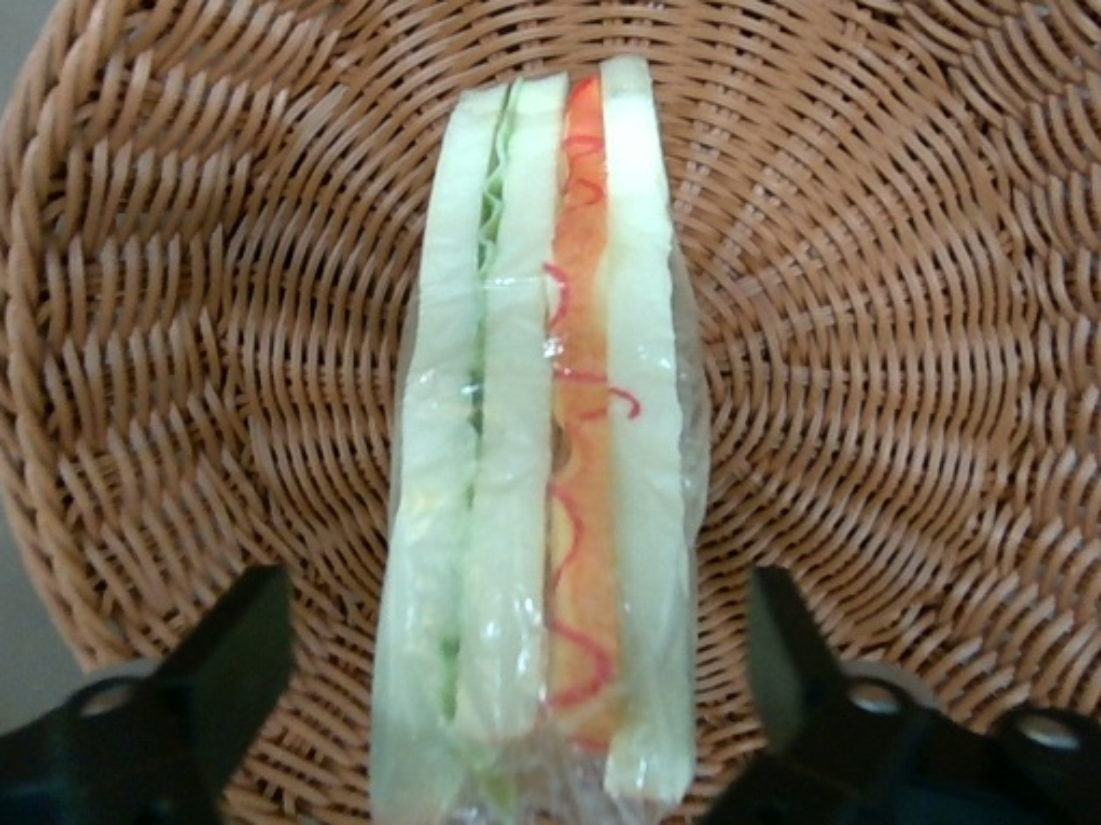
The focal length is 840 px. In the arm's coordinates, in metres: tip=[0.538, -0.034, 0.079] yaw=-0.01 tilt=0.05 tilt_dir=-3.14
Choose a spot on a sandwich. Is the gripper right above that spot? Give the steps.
Sandwich: at (537, 481)
Spot straight below the gripper: (525, 586)
Gap right in the picture ≈ 0.005 m
Gap up in the picture ≈ 0.030 m
Picture right, in the arm's axes = (cos(yaw), sin(yaw)) = (cos(-0.01), sin(-0.01)) = (1.000, -0.010)
Picture up, in the arm's axes = (-sin(yaw), cos(yaw)) = (0.010, 1.000)
Move = gap right * picture right + gap up * picture up = 0.005 * (1.000, -0.010) + 0.030 * (0.010, 1.000) = (0.005, 0.030) m
Target = tip + move = (0.538, -0.034) + (0.005, 0.030) = (0.543, -0.004) m
Length of the move = sqrt(0.005^2 + 0.030^2) = 0.030 m
Lined up (within 0.02 m)? 0.030 >= 0.02, so no
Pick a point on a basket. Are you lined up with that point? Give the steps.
Basket: at (972, 222)
Spot straight below the gripper: (525, 586)
Gap right in the picture ≈ 0.108 m
Gap up in the picture ≈ 0.066 m
Picture right, in the arm's axes = (cos(yaw), sin(yaw)) = (cos(-0.01), sin(-0.01)) = (1.000, -0.010)
Picture up, in the arm's axes = (-sin(yaw), cos(yaw)) = (0.010, 1.000)
Move = gap right * picture right + gap up * picture up = 0.108 * (1.000, -0.010) + 0.066 * (0.010, 1.000) = (0.109, 0.065) m
Target = tip + move = (0.538, -0.034) + (0.109, 0.065) = (0.647, 0.031) m
Length of the move = sqrt(0.109^2 + 0.065^2) = 0.127 m
Lined up (within 0.02 m)? 0.127 >= 0.02, so no
